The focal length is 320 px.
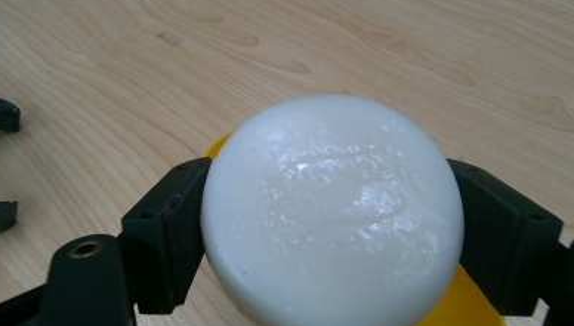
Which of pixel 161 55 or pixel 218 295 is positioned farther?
pixel 161 55

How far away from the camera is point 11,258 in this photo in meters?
0.183

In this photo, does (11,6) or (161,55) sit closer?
(161,55)

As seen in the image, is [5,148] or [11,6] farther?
[11,6]

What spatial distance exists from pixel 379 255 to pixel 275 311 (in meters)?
0.025

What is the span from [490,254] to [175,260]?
0.236ft

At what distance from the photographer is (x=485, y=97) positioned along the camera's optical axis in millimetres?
203

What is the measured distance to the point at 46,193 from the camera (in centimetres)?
20.1

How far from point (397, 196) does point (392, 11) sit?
22.3cm

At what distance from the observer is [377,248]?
0.069 metres

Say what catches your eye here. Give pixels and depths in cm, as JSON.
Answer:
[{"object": "white disc", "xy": [332, 218], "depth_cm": 7.2}]

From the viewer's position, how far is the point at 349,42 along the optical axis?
237 millimetres

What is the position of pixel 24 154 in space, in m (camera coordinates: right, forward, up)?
(-0.174, 0.217, 0.005)

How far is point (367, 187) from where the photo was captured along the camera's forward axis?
0.074 metres

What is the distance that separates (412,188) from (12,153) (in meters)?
0.257

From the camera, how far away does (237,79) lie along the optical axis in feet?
0.754

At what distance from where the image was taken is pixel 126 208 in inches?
7.51

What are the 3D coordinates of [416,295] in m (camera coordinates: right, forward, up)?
(0.028, 0.067, -0.028)
